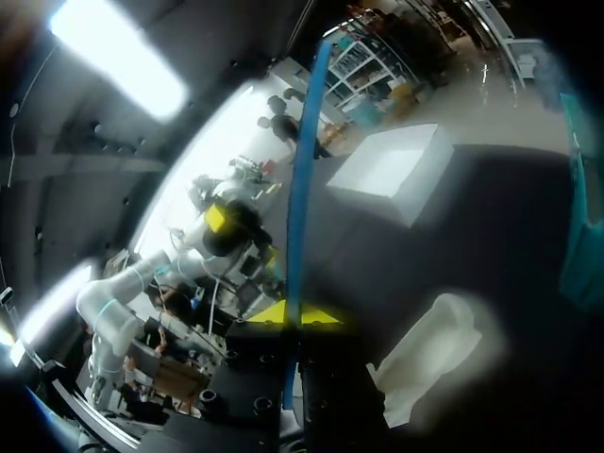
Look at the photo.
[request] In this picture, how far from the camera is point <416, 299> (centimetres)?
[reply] 30.3 cm
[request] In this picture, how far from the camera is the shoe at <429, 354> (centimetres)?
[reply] 16.9 cm
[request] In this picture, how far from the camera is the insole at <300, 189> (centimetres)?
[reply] 8.3 cm
